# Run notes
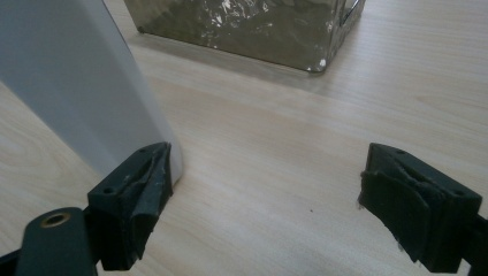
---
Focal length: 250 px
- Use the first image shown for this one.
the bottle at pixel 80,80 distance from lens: 9.8cm.
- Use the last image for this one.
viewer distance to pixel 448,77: 21.9cm.
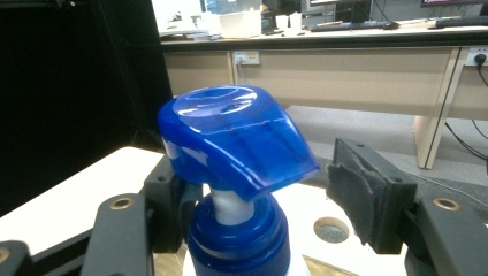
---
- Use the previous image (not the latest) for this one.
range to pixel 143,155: 8.3cm.
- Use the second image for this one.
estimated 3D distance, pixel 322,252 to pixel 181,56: 162.9cm.
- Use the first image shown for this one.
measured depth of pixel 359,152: 17.9cm.
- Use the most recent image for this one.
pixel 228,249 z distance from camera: 7.0cm.
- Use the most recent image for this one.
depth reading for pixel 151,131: 147.9cm.
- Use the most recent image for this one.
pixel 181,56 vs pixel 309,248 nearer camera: Pixel 309,248.
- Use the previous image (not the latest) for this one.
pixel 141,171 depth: 7.6cm.
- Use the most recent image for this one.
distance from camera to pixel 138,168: 56.0cm.
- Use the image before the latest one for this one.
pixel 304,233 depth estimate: 14.7cm.
